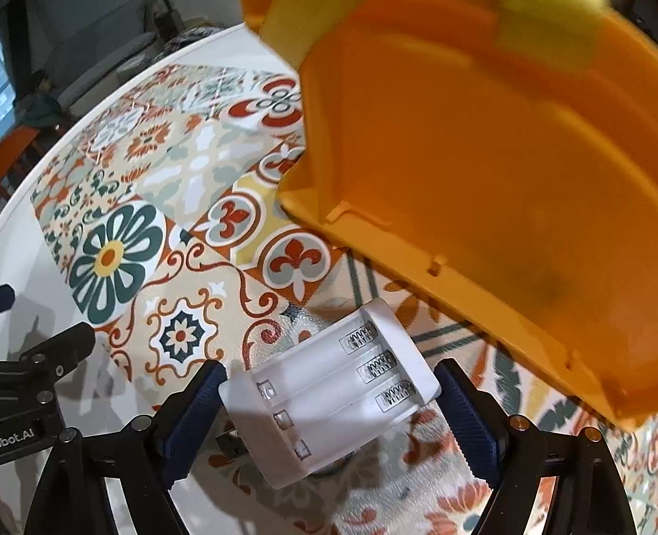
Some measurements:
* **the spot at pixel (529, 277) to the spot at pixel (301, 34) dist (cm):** 12.1
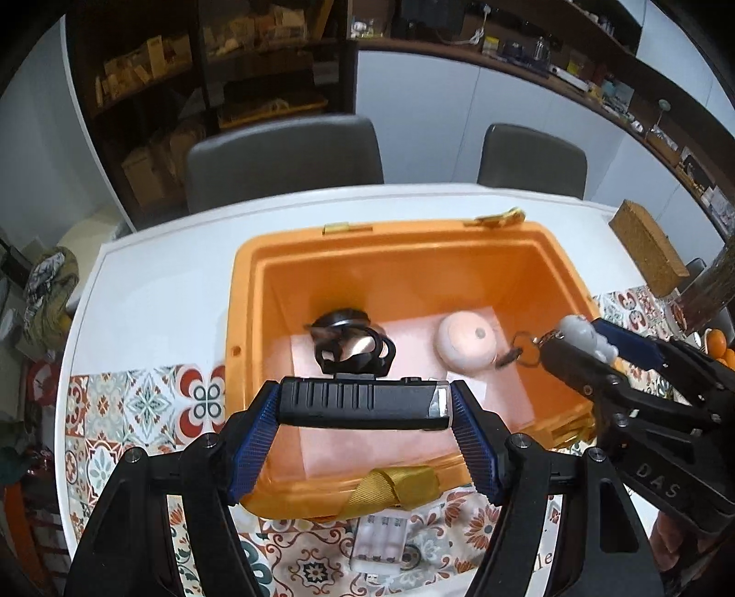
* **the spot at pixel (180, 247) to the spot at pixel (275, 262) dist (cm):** 31.3
